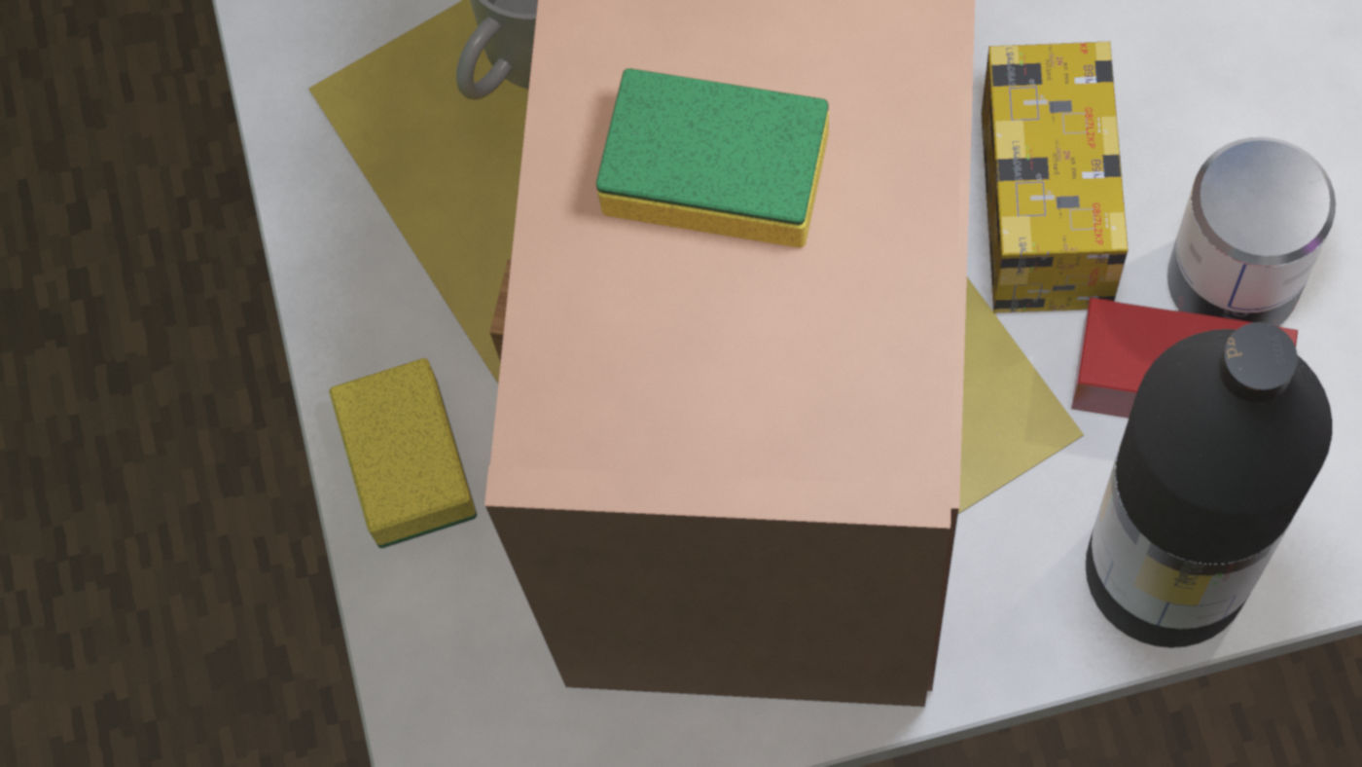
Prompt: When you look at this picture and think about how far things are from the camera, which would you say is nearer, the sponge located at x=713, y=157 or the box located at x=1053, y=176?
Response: The sponge.

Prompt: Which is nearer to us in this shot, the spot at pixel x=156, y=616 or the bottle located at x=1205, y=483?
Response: The bottle located at x=1205, y=483.

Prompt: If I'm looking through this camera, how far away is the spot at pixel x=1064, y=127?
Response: 1.30 metres.

